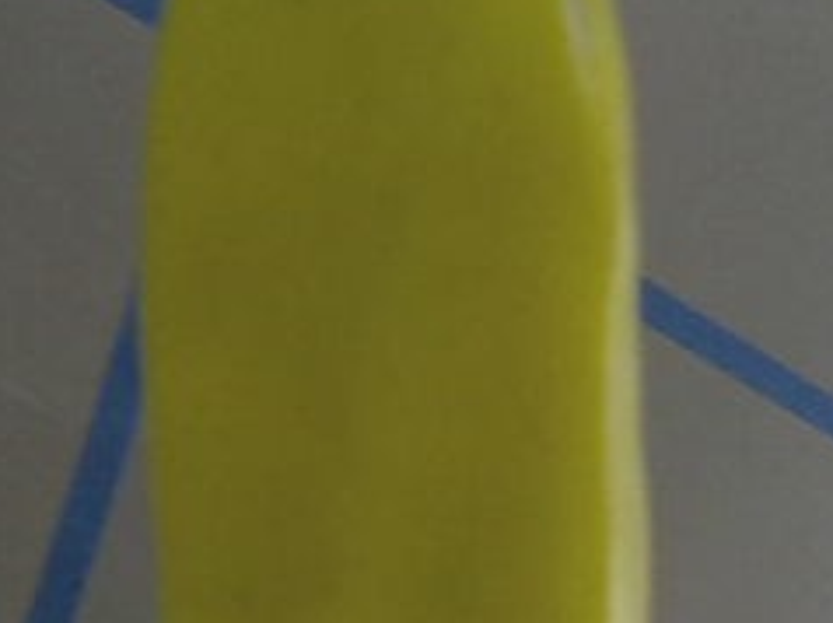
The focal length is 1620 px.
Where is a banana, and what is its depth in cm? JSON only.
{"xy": [386, 222], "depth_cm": 11.4}
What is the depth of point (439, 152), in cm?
11.3
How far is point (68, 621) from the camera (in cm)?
31.8
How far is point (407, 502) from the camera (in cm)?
11.5
